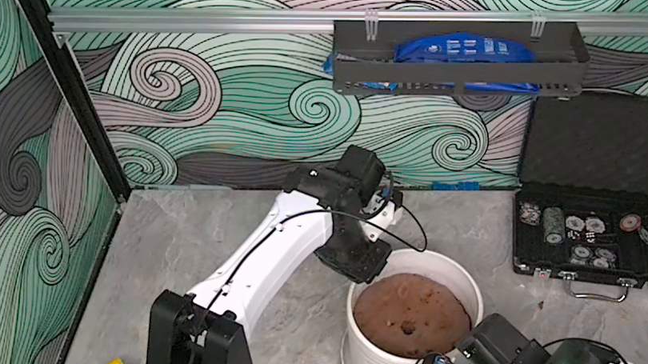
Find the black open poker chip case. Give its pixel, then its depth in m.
(598, 166), 1.152 m
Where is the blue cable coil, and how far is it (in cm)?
(456, 50), 93.9 cm
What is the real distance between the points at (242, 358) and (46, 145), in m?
0.691
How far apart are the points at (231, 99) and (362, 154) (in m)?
0.475
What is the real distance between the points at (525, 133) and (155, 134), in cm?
73.6
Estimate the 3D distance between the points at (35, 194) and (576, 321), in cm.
95.6
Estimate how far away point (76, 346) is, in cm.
99.4
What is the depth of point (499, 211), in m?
1.203
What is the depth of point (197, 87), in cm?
109.3
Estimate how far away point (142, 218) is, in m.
1.189
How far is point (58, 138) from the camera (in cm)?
103.7
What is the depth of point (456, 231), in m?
1.166
